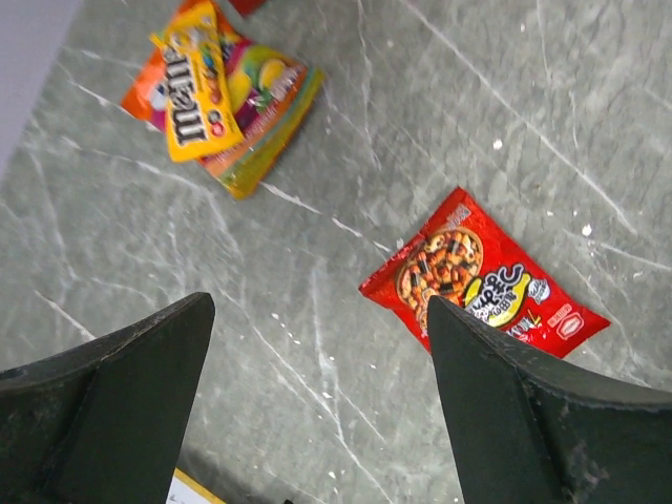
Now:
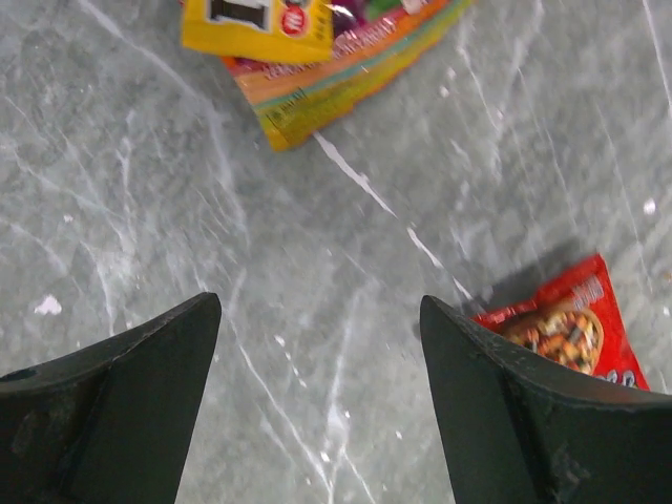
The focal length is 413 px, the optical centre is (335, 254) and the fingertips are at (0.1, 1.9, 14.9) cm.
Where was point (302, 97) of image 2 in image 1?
[240, 164]
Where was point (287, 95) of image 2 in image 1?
[231, 166]
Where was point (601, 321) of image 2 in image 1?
[475, 232]
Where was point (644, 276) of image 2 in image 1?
[517, 193]
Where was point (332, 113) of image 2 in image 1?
[262, 167]
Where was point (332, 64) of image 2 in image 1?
[249, 142]
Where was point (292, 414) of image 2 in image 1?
[295, 366]
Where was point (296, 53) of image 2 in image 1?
[226, 144]
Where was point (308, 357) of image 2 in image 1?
[295, 322]
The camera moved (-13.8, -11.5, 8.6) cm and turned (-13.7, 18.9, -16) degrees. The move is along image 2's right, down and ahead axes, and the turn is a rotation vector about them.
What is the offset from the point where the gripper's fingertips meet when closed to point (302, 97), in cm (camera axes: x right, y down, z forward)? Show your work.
In image 1: (240, 164)
Lens distortion: small
Corrected for the turn = (240, 164) rotated by (13.7, -18.9, 16) degrees = (115, -21)
Parallax in x = 115 - 302 = -187 px
Pixels from centre = 115 - 335 = -220 px
Depth = (focal length * move right - pixels from centre * move ahead) / parallax = (413 * (-13.8) - (-220) * 8.6) / (-187) = (-5699.4 - (-1892)) / (-187) = -3807.4 / (-187) = 20.4 cm
Right of the camera = (x - centre x) * depth / focal length = (302 - 335) * 20.4 / 413 = -1.6 cm
Down from the camera = (y - centre y) * depth / focal length = (97 - 254) * 20.4 / 413 = -7.8 cm
From the fingertips = (right, down, depth) - fingertips = (-1.6, -7.8, 20.4) - (0.1, 1.9, 14.9) = (-1.7, -9.7, 5.5) cm
If I closed now, would that point be between the fingertips? no
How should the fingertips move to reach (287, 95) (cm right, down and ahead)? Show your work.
In image 1: (231, 166)
Lens distortion: small
Corrected for the turn = (231, 166) rotated by (13.7, -18.9, 16) degrees = (102, -23)
Parallax in x = 102 - 287 = -185 px
Pixels from centre = 102 - 335 = -233 px
Depth = (focal length * move right - pixels from centre * move ahead) / parallax = (413 * (-13.8) - (-233) * 8.6) / (-185) = (-5699.4 - (-2003.8)) / (-185) = -3695.6 / (-185) = 20.0 cm
Right of the camera = (x - centre x) * depth / focal length = (287 - 335) * 20.0 / 413 = -2.3 cm
Down from the camera = (y - centre y) * depth / focal length = (95 - 254) * 20.0 / 413 = -7.7 cm
From the fingertips = (right, down, depth) - fingertips = (-2.3, -7.7, 20.0) - (0.1, 1.9, 14.9) = (-2.4, -9.6, 5.1) cm
If I closed now, would that point be between the fingertips? no
